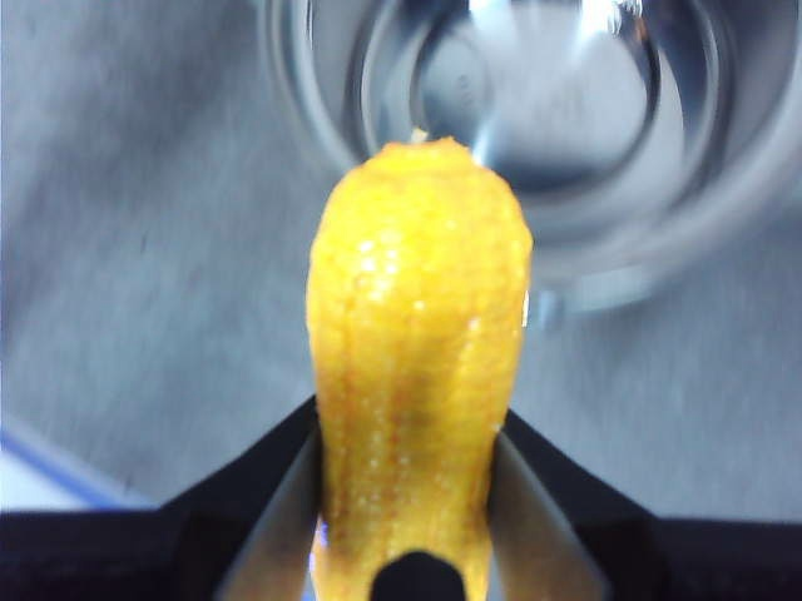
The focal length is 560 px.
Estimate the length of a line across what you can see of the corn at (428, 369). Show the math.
Physical size ≈ 3.7 cm
Edge pixels: (315, 369), (515, 369)
Apparent size = 515 − 315 = 200 px
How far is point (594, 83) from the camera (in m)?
0.342
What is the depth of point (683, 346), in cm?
33.6
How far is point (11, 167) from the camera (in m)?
0.407
